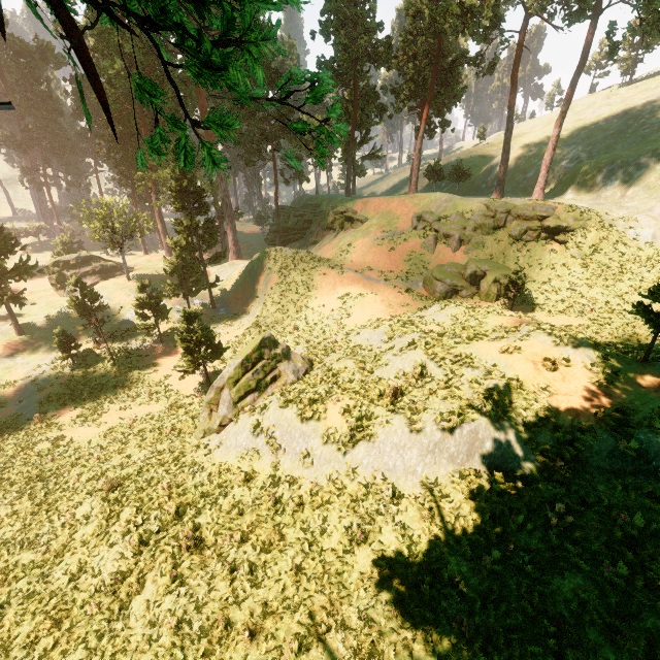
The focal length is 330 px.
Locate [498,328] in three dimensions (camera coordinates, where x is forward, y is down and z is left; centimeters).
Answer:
(1717, -8, -877)

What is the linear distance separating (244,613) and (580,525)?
8475mm

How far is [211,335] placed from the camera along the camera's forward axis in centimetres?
2370

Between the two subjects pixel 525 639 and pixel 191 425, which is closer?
pixel 525 639

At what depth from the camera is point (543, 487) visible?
912cm

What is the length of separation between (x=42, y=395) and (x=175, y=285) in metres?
13.8

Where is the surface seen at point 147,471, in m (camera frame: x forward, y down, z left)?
(14.48, 6.22, 7.98)

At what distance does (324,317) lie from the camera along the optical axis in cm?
2797

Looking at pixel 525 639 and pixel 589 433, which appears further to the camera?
pixel 589 433

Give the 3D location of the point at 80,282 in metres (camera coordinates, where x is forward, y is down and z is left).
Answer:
(29.72, -4.32, 22.43)

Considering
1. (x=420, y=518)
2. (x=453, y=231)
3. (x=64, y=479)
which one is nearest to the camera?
(x=420, y=518)

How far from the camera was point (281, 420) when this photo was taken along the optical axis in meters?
13.8

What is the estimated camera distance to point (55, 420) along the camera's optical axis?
21.9 meters

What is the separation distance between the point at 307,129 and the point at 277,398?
12700mm

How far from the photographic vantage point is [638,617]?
6.43 meters

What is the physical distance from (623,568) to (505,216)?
30166 millimetres

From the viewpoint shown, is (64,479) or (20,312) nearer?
(64,479)

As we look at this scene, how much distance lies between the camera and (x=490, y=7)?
106 feet

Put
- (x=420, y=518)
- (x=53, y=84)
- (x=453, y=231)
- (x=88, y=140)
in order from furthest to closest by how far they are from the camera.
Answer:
1. (x=53, y=84)
2. (x=88, y=140)
3. (x=453, y=231)
4. (x=420, y=518)

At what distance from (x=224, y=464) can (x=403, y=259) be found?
90.5ft

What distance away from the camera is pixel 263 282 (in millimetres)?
35938

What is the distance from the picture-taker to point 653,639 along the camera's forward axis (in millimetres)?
6082

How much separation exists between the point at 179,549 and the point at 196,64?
12.5m
